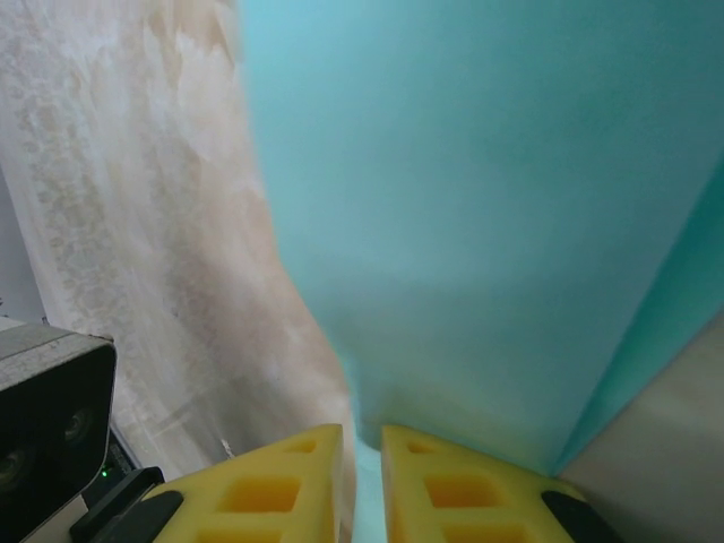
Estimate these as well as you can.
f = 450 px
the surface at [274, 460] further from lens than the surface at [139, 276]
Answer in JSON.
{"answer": false}
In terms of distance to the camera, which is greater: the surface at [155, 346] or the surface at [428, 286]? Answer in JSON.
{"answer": "surface at [155, 346]"}
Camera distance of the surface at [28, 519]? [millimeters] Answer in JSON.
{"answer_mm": 97}
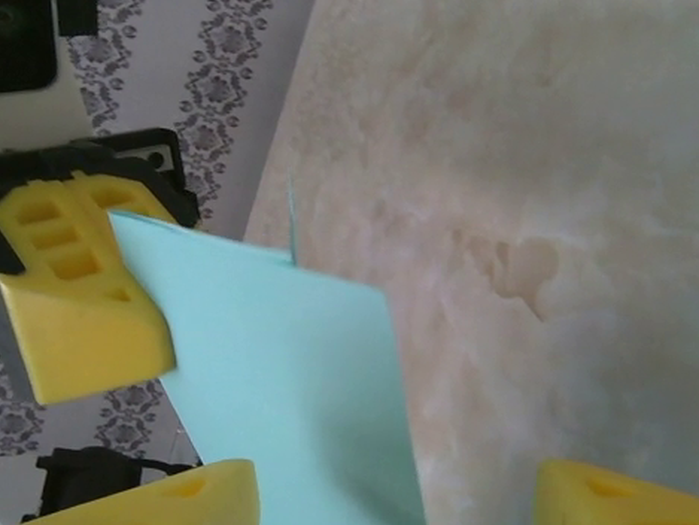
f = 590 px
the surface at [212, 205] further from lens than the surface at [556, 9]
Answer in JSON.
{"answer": true}
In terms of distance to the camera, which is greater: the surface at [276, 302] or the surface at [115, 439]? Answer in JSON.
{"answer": "surface at [115, 439]"}
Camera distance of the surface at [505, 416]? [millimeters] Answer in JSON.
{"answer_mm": 205}
